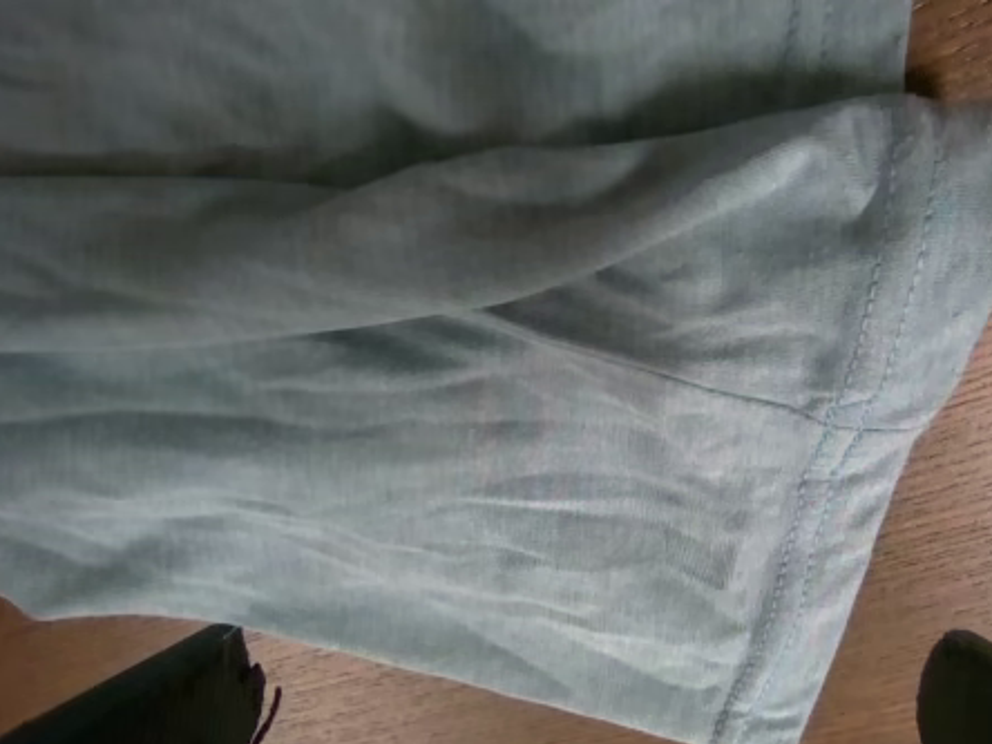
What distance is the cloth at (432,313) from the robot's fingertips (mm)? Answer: 90
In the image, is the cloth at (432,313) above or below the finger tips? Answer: above
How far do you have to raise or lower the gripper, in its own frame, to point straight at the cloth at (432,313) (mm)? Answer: 22 up
